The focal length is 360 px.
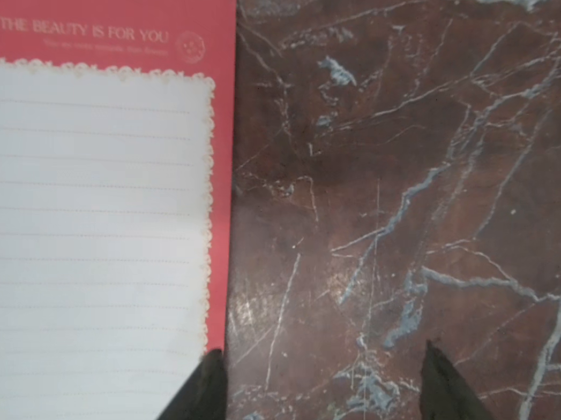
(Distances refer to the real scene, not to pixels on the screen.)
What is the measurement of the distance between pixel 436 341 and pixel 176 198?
0.131 metres

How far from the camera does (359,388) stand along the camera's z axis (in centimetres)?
17.5

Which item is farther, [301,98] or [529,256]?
[529,256]

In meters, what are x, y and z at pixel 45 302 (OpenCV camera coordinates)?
(-0.088, 0.032, 0.155)

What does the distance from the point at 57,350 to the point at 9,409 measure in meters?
0.030

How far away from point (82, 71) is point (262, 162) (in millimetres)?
69

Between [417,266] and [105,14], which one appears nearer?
[105,14]

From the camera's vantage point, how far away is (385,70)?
135 mm

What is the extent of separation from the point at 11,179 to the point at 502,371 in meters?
0.225

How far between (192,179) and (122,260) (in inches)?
1.58

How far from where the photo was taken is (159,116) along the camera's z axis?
5.35 inches

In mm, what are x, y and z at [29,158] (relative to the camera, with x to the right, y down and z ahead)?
(-89, -18, 139)

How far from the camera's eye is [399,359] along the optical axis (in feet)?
0.564

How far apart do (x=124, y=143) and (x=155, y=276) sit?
0.050m

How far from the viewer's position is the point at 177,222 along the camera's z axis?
0.147 m

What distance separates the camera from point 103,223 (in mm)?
147

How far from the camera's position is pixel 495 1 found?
0.128 meters

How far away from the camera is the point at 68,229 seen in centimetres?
14.7

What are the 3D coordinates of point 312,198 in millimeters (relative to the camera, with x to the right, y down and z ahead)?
(14, -5, 149)

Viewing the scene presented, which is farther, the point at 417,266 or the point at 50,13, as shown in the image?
the point at 417,266

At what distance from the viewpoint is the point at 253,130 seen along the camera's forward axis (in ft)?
0.459
